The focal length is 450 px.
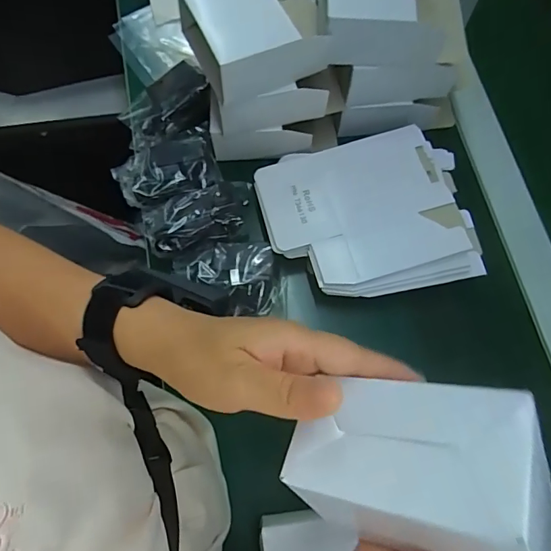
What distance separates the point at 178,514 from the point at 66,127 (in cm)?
60.7

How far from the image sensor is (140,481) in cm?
26.7

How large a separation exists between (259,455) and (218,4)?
42.8cm

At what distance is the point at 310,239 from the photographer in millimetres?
476

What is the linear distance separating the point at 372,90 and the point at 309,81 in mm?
76

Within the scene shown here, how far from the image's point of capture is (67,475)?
0.195 m

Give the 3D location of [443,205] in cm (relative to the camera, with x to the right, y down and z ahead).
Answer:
(17.5, -7.3, 47.1)

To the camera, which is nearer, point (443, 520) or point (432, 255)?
point (443, 520)

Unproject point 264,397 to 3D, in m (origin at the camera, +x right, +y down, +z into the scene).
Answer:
(-0.005, 0.056, 0.207)

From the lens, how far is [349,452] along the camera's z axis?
0.205 m

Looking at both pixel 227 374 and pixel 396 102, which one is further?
pixel 396 102

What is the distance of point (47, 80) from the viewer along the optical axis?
1.069 metres

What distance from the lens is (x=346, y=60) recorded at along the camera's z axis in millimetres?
448

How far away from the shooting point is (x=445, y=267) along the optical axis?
45.8 cm

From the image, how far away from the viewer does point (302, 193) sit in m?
0.493

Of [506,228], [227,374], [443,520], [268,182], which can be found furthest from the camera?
[506,228]

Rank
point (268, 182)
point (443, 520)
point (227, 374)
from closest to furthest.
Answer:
point (443, 520) < point (227, 374) < point (268, 182)

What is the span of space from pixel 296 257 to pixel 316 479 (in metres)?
0.300

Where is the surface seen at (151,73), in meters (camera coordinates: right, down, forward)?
(-0.164, -0.267, 0.599)

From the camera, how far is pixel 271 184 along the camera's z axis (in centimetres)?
50.3

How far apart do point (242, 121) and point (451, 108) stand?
9.72 inches

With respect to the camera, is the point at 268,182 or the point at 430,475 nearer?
the point at 430,475

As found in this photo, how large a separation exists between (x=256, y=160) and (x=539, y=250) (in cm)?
36.8
